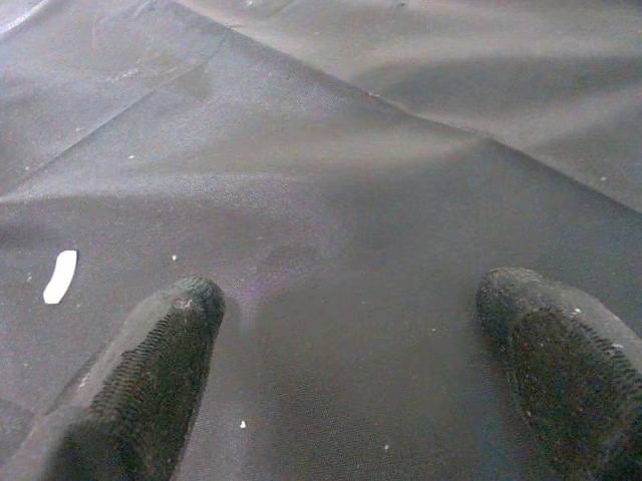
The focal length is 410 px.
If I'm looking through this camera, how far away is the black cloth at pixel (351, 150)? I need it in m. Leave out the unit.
0.141
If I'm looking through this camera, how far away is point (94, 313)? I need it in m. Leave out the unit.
0.124
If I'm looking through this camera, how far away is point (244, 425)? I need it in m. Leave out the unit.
0.101
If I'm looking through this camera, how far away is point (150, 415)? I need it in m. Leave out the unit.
0.065
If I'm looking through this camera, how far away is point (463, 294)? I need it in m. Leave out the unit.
0.110
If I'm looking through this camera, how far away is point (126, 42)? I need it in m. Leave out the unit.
0.217
